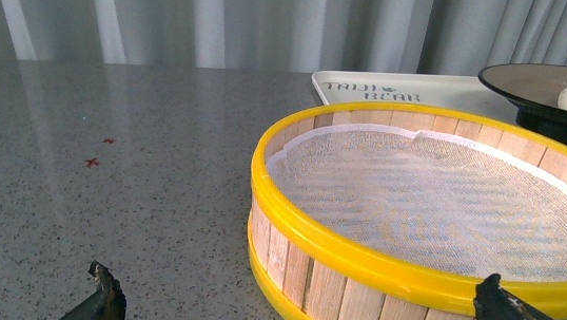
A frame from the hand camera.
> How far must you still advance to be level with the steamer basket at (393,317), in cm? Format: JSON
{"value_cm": 5.7}
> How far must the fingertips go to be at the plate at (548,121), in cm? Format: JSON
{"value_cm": 44.1}
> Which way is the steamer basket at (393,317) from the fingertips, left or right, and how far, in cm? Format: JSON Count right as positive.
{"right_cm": 5.0}
